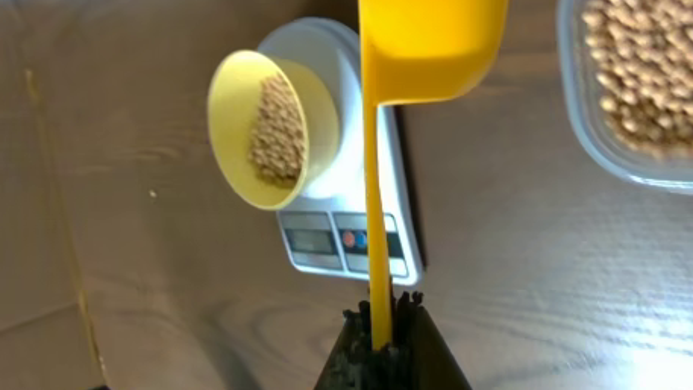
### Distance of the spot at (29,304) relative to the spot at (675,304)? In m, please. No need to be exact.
1.05 m.

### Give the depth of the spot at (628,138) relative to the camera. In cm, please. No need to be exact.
22 cm.

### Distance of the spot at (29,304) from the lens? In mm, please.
965 mm.

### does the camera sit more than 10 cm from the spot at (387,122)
Yes.

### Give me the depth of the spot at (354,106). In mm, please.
359 mm.

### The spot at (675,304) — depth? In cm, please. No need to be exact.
27 cm.

